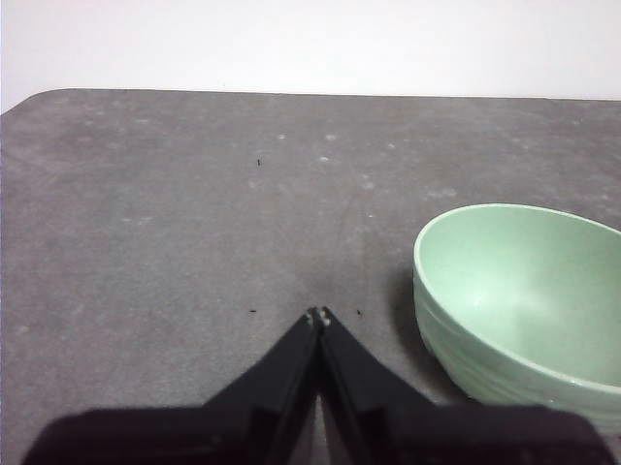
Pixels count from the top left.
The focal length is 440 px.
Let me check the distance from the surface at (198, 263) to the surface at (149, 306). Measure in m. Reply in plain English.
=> distance from the surface at (198, 263) to the surface at (149, 306) is roughly 0.055 meters
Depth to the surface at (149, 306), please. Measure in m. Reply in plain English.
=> The surface at (149, 306) lies at roughly 0.300 meters from the camera.
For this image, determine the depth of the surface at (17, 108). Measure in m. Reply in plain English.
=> The surface at (17, 108) has a depth from the camera of 0.621 meters.
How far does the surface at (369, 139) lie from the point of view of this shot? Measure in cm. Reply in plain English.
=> The surface at (369, 139) sits 59.0 centimeters from the camera.
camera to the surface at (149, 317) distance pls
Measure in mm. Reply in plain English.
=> Along the camera's viewing axis, the surface at (149, 317) is 291 millimeters out.
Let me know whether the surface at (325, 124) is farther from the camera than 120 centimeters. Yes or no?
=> no
